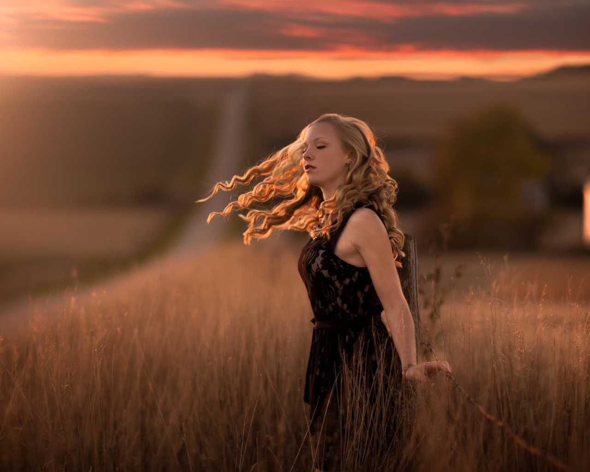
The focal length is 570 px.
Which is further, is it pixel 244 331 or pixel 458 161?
pixel 458 161

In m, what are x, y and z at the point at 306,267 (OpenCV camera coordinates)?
(0.05, 0.15, 2.68)

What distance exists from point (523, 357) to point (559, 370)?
9.9 inches

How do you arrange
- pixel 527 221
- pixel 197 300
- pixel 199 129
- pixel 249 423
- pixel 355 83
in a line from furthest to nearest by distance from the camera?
pixel 355 83, pixel 199 129, pixel 527 221, pixel 197 300, pixel 249 423

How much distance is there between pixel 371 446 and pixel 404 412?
0.29 m

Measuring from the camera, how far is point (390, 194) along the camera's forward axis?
283 centimetres

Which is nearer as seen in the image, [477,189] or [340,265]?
[340,265]

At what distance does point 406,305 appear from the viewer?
255 centimetres

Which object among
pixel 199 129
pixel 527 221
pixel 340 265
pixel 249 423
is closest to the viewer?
pixel 340 265

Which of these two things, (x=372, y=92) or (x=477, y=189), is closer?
(x=477, y=189)

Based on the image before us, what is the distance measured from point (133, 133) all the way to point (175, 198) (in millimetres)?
21146

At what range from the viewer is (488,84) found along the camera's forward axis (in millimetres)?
66125

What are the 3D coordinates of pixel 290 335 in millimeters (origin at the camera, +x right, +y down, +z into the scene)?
(-31, 711, 4059)

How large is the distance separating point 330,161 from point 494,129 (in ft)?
184

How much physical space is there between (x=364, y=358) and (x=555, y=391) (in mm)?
936

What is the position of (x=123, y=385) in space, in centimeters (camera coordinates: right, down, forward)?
(-124, 108, 409)

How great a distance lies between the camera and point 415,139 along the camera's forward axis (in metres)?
56.8

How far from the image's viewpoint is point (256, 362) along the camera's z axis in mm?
4043

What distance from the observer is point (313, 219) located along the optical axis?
316 centimetres

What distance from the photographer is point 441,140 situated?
54750 mm

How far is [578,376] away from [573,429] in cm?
30

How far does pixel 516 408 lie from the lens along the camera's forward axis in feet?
9.61

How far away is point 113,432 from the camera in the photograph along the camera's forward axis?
12.2ft
